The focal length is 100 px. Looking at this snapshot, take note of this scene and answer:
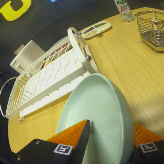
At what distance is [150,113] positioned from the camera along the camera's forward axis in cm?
12.7

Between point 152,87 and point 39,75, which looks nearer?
point 152,87

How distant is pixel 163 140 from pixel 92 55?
340 millimetres

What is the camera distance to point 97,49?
358 mm

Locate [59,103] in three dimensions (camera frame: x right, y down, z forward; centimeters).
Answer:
(-6.4, 6.8, 27.7)

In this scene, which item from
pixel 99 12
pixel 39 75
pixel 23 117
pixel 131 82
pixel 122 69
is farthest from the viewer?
pixel 99 12

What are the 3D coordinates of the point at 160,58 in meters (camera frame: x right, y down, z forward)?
(0.174, -0.062, 0.177)

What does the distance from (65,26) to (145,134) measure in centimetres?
81.5

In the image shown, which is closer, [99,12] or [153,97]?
[153,97]

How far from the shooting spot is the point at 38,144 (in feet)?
0.230

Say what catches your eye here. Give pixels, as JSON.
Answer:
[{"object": "plate", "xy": [102, 114]}, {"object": "wire basket", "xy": [155, 31]}, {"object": "dish rack", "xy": [48, 82]}]

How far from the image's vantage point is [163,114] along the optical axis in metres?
0.112

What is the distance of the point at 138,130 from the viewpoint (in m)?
0.088

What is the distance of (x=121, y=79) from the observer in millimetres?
210

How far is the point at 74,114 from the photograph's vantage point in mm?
195

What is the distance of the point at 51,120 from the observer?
25.8 cm

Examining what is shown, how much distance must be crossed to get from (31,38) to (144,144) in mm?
894

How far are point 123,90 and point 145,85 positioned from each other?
45 millimetres
